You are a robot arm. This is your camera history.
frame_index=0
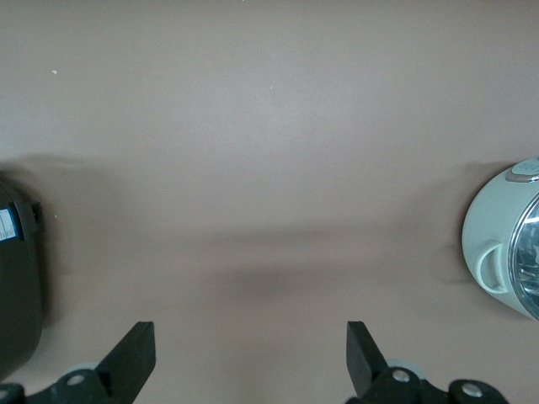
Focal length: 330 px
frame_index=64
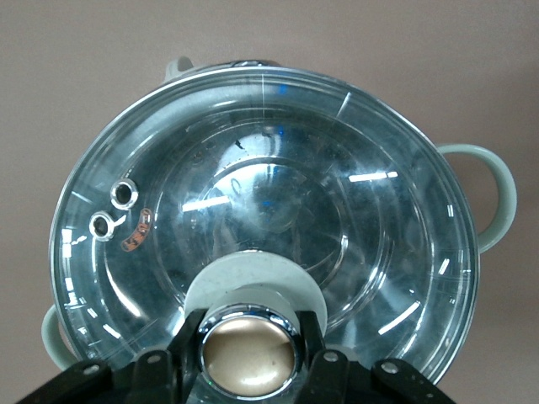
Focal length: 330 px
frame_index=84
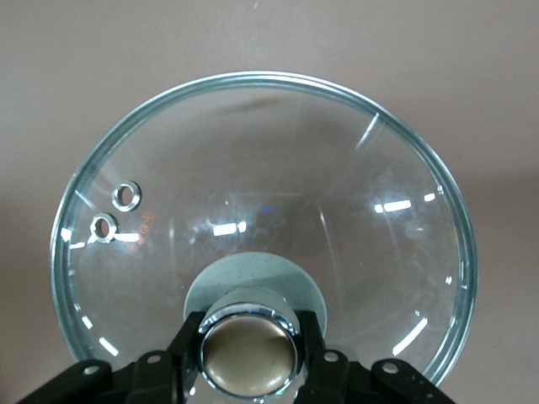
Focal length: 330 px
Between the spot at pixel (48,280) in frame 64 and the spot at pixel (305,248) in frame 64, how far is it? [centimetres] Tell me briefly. It comes to 29.6 cm.
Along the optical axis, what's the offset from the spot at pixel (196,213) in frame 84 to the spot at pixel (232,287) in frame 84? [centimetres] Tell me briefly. I'd say -7.3 cm.
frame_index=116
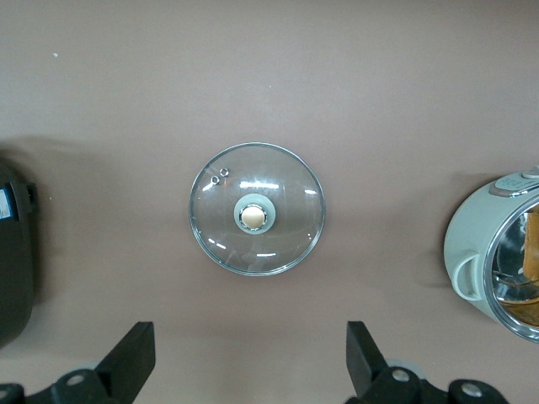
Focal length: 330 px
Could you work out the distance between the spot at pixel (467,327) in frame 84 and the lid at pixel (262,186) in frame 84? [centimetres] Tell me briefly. Looks like 16.1 cm.
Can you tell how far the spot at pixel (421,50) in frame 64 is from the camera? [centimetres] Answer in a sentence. The camera is 28.1 cm from the spot at pixel (421,50) in frame 64.
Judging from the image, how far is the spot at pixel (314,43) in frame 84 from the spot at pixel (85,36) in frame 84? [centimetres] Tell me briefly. Just about 19.0 cm.
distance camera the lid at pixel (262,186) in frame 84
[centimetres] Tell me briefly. Looks like 25.1 cm.
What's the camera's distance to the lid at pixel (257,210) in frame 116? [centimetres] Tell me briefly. The depth is 53.5 cm.
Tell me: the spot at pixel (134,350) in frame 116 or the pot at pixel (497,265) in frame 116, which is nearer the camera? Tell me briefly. That would be the spot at pixel (134,350) in frame 116.
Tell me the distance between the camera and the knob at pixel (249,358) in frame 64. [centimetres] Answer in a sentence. The knob at pixel (249,358) in frame 64 sits about 13.2 cm away.
